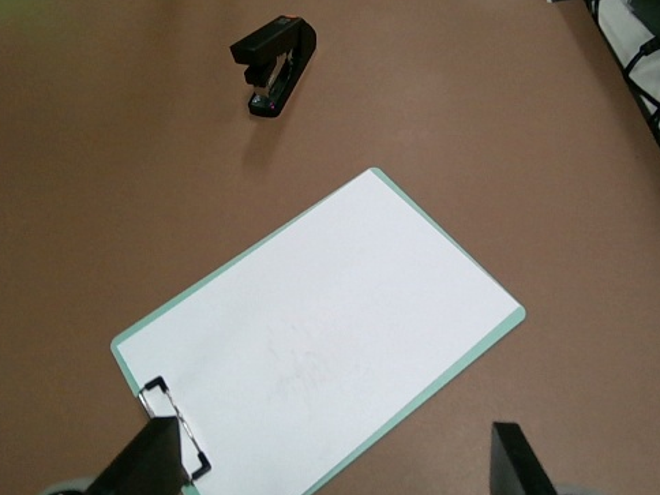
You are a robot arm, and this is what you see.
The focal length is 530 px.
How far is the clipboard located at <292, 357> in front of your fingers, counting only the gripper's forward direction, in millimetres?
284 millimetres.

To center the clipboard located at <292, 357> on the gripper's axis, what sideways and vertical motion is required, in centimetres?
5.8 centimetres to the left; 7.4 centimetres down.

